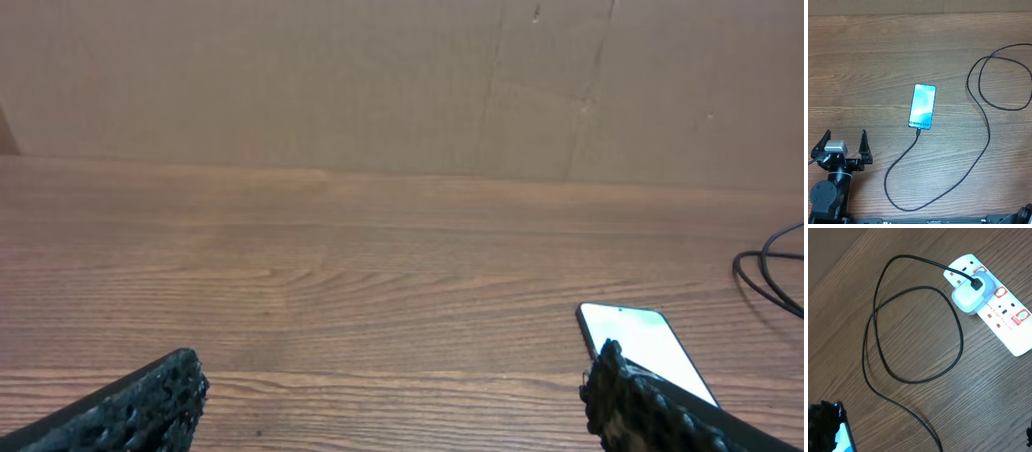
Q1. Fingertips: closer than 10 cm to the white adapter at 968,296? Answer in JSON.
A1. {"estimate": false}

